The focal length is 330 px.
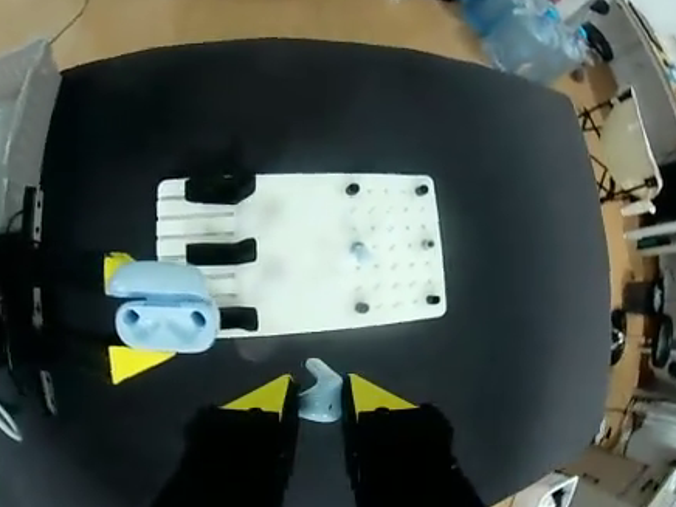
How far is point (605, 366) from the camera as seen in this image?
1.379 ft

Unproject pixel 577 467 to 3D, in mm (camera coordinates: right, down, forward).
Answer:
(1323, 1158, 1135)

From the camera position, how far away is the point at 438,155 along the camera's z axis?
0.37 metres

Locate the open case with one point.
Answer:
(162, 312)

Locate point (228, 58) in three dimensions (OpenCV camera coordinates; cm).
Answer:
(-12.9, -23.5, 32.6)

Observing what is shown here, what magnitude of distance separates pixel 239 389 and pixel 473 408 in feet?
0.91

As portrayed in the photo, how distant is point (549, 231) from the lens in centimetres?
40.3

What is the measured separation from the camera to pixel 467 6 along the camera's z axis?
1.32 m

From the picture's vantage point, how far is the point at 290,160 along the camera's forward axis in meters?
0.33

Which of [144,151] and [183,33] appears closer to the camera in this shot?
[144,151]

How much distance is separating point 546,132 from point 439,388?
1.393ft

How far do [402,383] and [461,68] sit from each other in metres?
0.43

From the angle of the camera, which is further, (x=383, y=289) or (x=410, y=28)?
(x=410, y=28)

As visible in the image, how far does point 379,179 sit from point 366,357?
0.615ft

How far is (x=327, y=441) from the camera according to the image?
1.005 feet

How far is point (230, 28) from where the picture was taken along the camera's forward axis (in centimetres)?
110.1

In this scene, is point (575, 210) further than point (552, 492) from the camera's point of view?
No

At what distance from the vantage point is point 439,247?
1.151 ft
